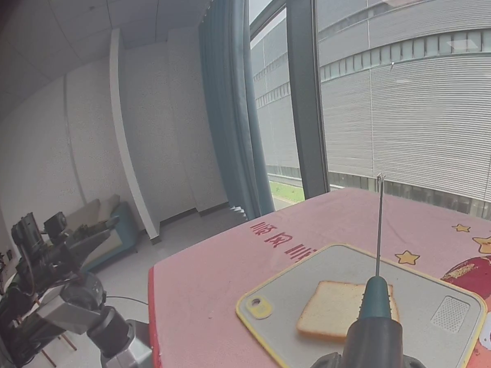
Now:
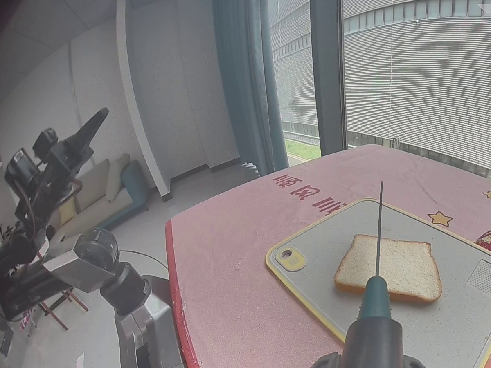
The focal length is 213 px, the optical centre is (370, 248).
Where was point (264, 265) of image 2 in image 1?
[235, 313]
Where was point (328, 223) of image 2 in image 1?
[297, 270]
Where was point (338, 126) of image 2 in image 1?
[319, 170]
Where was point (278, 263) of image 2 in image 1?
[247, 311]
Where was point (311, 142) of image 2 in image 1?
[298, 185]
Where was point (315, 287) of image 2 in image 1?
[279, 334]
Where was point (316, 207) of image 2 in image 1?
[288, 255]
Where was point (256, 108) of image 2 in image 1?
[242, 154]
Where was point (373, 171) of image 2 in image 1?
[345, 215]
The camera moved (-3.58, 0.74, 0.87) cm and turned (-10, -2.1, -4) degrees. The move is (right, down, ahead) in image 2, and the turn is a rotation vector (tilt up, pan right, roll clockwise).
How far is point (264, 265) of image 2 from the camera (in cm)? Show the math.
Same point in image 1: (235, 313)
Lens distortion: too large to triangulate
Depth ≈ 23.7 cm
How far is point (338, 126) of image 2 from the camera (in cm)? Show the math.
Same point in image 1: (319, 170)
Lens distortion: too large to triangulate
Depth ≈ 115.9 cm
